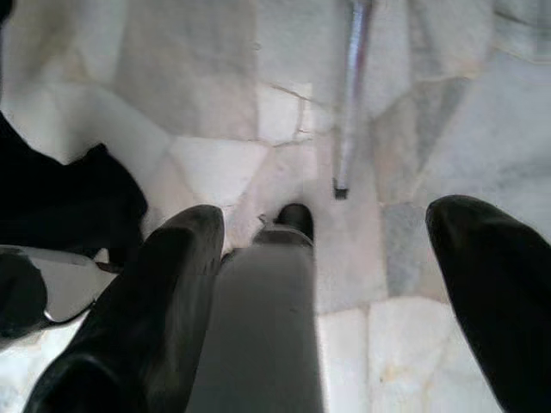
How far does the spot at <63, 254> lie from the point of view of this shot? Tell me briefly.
The camera is separated from the spot at <63, 254> by 42.1 cm.
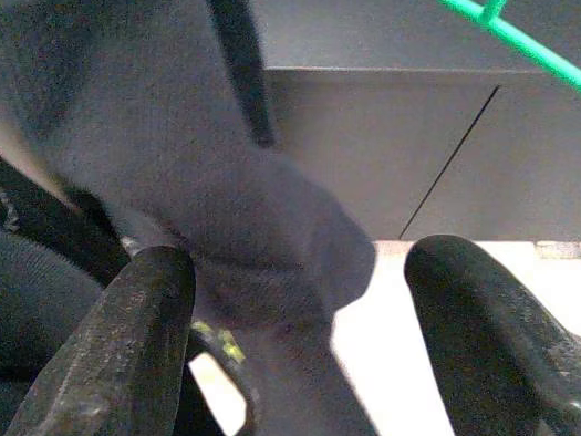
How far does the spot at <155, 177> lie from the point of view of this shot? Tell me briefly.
The camera is separated from the spot at <155, 177> by 8.0 cm.
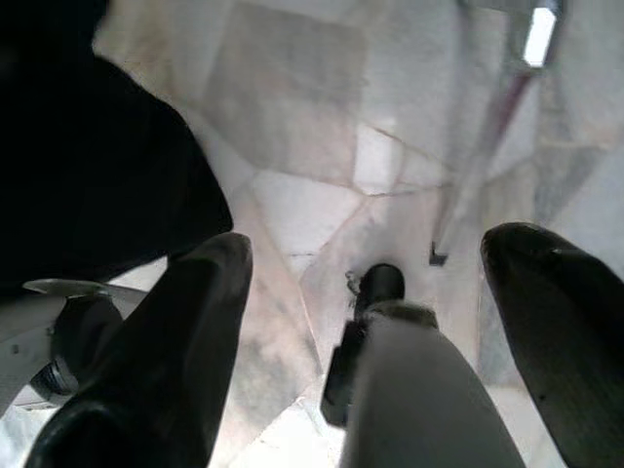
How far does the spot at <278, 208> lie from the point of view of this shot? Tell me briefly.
The camera is separated from the spot at <278, 208> by 64.6 cm.
